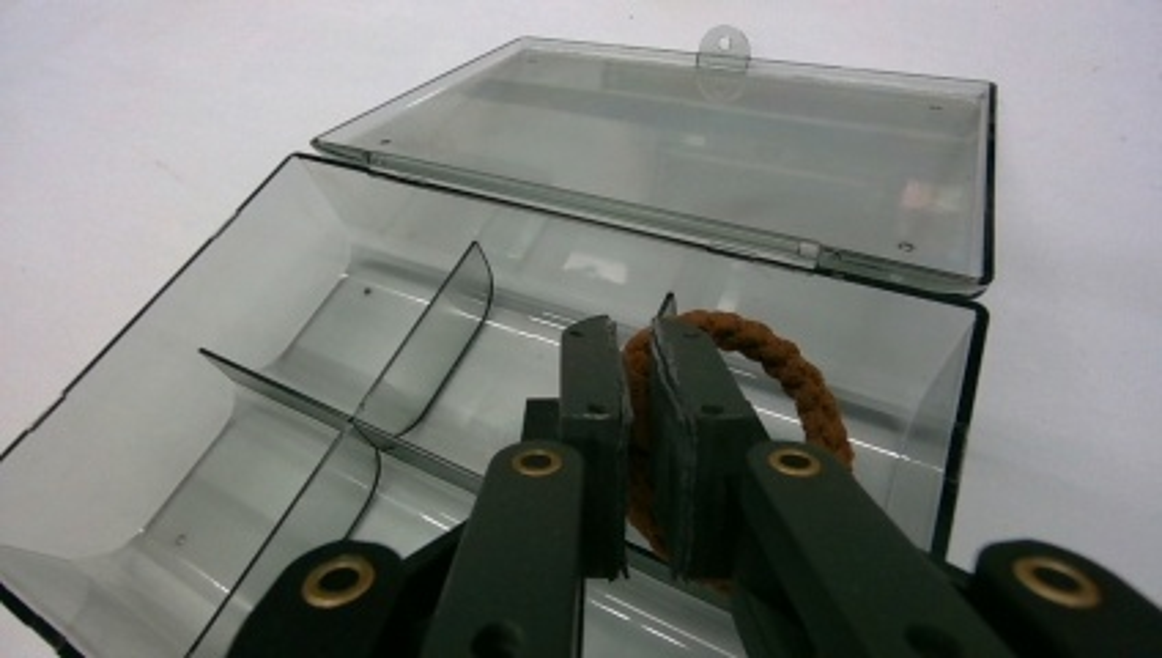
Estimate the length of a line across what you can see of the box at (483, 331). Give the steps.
True size ≈ 20.5 cm
Endpoints: (69, 388), (990, 262)
Apparent size = √((990 - 69)² + (388 - 262)²) = 930 px
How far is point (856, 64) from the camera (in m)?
0.22
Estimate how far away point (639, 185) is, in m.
0.20
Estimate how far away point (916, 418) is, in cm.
13.4
